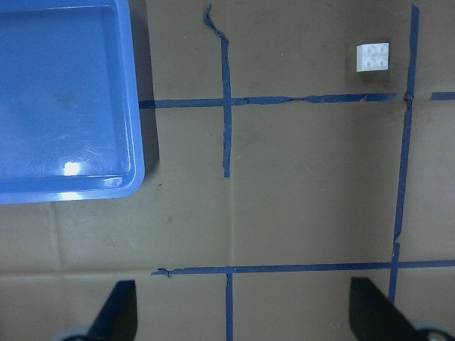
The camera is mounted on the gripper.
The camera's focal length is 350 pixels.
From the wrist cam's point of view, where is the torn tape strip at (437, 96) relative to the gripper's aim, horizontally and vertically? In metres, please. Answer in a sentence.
Move 0.277 m right and 0.107 m up to align with the torn tape strip at (437, 96).
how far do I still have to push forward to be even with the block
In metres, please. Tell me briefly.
Approximately 0.285 m.
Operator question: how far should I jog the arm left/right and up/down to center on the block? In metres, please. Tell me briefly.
Approximately 0.180 m right and 0.155 m up.
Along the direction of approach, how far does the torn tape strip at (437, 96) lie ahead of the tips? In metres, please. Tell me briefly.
Approximately 0.310 m.
